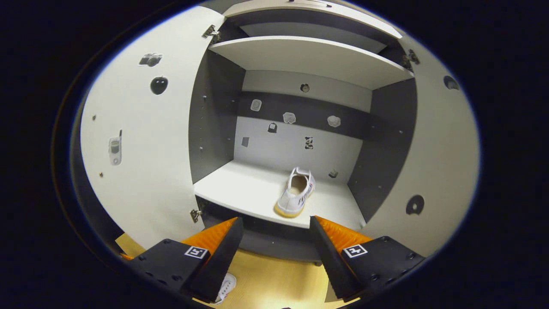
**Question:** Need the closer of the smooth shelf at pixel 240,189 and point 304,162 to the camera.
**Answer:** The smooth shelf at pixel 240,189, by the look of it.

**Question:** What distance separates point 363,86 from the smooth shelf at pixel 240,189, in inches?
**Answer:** Estimated: 22.6 in.

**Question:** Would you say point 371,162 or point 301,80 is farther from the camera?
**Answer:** Point 301,80 sits farther back.

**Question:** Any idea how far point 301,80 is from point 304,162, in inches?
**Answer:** My estimate is 13.5 in.

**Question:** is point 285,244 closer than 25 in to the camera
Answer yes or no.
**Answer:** yes

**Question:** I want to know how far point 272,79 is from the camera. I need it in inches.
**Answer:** It's roughly 16.8 in from the lens.

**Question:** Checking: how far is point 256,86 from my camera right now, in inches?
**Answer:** About 17.5 in.

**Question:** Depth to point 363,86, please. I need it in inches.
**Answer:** About 13.9 in from the camera.

